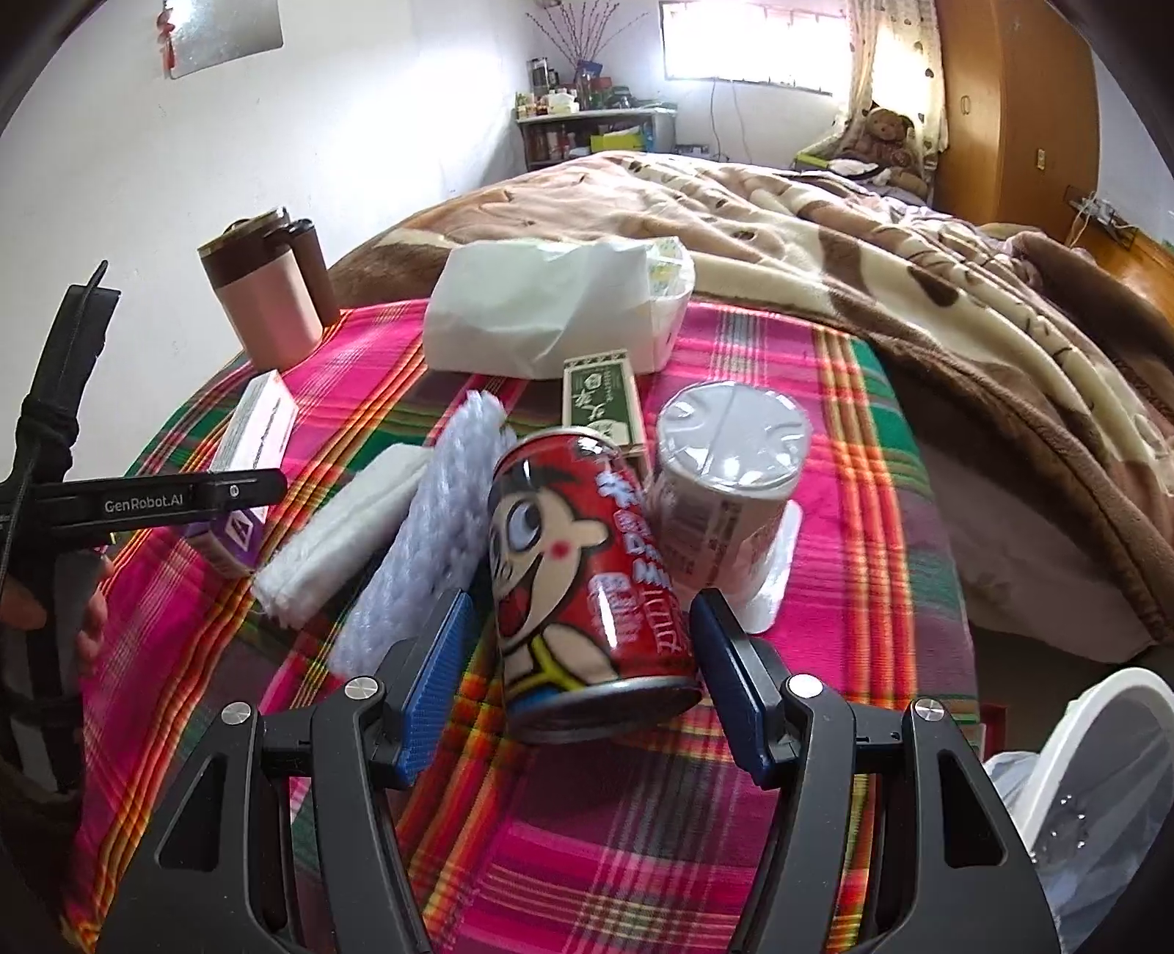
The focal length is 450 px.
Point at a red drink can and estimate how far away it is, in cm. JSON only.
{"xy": [596, 654], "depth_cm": 9.3}
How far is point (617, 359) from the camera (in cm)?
19.9
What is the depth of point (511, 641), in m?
0.104
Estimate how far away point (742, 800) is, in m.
0.102
